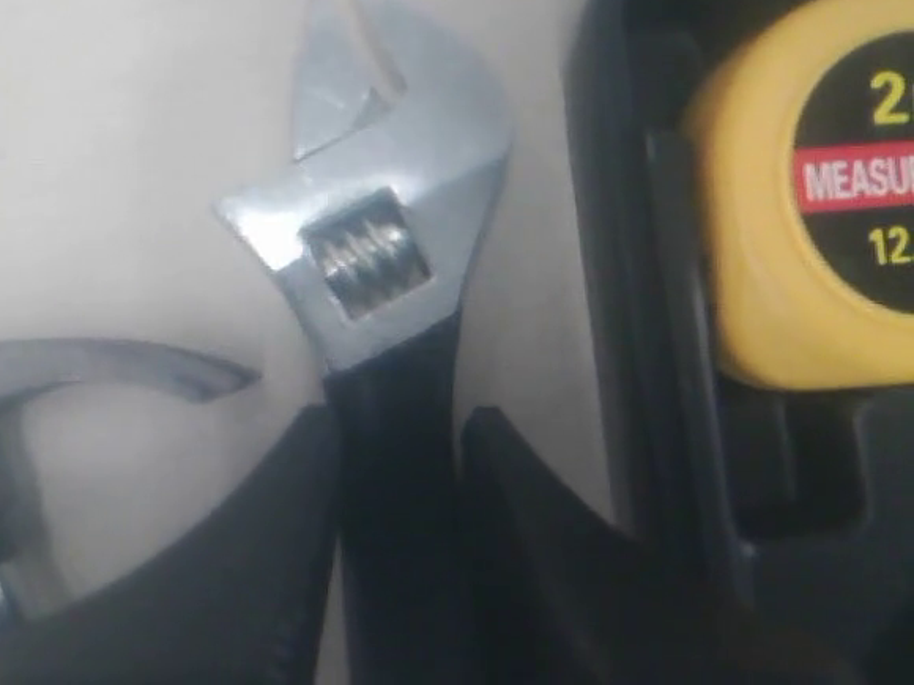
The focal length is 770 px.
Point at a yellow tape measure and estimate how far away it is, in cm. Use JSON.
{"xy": [799, 126], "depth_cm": 11.0}
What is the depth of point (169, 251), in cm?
13.4
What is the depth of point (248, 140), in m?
0.14
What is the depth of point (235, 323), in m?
0.13
